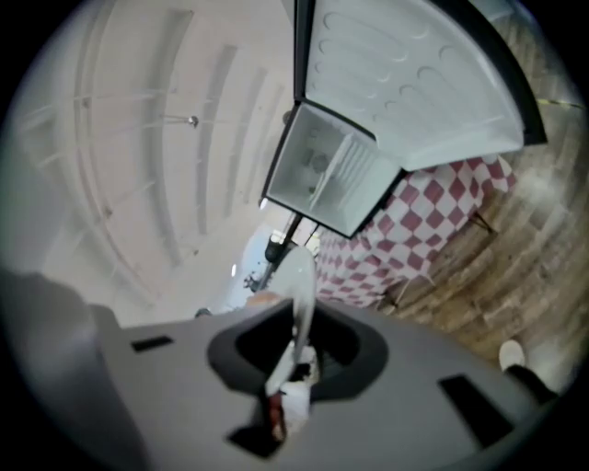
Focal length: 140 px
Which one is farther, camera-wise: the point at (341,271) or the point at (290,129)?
point at (341,271)

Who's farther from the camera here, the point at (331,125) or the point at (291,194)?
point at (291,194)

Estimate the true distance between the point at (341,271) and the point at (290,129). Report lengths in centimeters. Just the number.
63.7

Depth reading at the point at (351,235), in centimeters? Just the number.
61.5

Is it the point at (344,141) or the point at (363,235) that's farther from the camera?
point at (363,235)

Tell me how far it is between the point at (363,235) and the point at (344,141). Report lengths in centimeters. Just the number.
41.0

